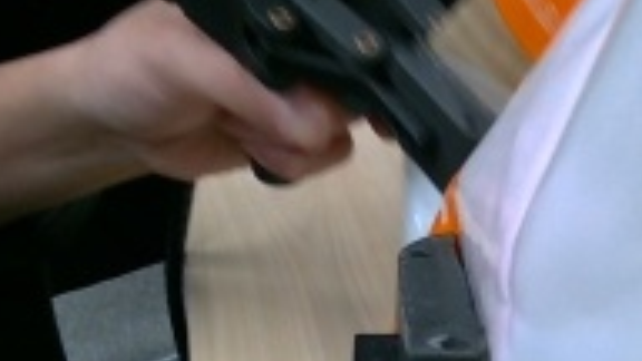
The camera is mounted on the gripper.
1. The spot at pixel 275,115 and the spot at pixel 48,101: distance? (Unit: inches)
5.0
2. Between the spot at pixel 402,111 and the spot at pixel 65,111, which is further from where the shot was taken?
spot at pixel 65,111
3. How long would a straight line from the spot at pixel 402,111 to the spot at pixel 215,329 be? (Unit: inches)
8.0
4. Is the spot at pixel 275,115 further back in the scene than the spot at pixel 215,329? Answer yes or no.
No
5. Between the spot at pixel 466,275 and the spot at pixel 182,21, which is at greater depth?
spot at pixel 182,21
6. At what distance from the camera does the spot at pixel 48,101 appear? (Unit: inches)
11.8
